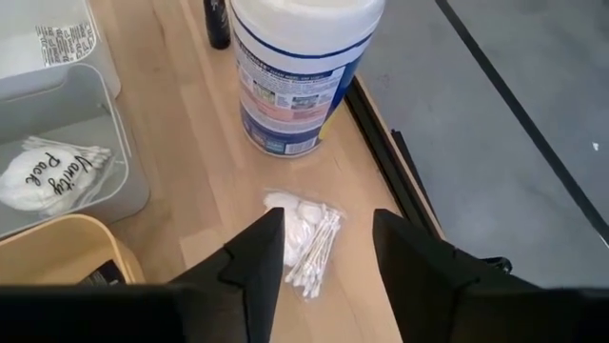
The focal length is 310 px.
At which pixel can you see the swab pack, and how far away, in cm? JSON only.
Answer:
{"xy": [309, 236], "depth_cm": 31.4}

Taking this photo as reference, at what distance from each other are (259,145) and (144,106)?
0.482 feet

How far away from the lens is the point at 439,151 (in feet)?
4.578

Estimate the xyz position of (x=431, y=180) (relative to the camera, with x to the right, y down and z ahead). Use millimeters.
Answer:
(561, 43, 1341)

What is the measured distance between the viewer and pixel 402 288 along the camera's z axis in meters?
0.083

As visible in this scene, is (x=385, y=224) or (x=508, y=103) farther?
(x=508, y=103)

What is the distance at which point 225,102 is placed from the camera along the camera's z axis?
0.380 m

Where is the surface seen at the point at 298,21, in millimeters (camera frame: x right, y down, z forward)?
(-3, -86, 177)

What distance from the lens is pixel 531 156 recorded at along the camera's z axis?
145.3 centimetres

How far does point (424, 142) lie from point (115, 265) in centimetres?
134.6

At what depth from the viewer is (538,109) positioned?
1556 millimetres

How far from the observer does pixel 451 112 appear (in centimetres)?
147.5

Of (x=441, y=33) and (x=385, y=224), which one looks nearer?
(x=385, y=224)

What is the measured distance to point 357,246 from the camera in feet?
1.117

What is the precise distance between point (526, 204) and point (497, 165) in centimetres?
20.9

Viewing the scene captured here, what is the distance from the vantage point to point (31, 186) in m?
0.283

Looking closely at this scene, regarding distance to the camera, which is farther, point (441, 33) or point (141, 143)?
point (441, 33)

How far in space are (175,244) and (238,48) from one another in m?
0.206
